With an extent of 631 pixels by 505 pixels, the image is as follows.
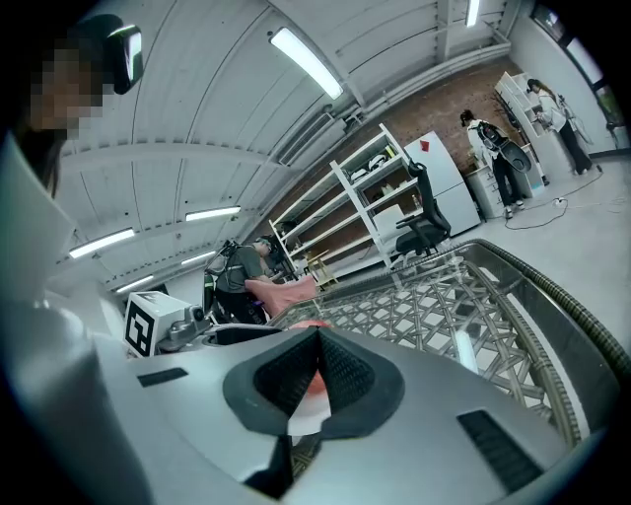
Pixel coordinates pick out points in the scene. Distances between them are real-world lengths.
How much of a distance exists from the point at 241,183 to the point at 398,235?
324.1 centimetres

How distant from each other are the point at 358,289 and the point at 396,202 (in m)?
2.659

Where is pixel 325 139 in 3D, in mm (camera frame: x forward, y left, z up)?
(2412, -154, 2160)

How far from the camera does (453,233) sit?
5.723 ft

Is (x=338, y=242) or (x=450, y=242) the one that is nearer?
(x=450, y=242)

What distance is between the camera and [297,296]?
4.868 feet

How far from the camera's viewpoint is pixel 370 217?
7.704ft

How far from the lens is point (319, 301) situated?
1.493 feet

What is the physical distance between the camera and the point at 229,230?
436.5 centimetres

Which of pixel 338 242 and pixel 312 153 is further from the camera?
pixel 338 242

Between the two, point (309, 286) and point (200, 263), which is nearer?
point (309, 286)

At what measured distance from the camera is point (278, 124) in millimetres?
1920

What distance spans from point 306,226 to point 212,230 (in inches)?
114.17

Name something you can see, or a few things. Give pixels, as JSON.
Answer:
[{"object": "apple", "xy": [312, 386]}]

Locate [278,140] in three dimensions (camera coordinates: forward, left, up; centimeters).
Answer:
(226.2, 70.6, 204.1)

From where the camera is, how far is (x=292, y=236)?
11.739ft

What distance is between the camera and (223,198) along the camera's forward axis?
294.7 centimetres

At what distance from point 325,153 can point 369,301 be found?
333.8 centimetres
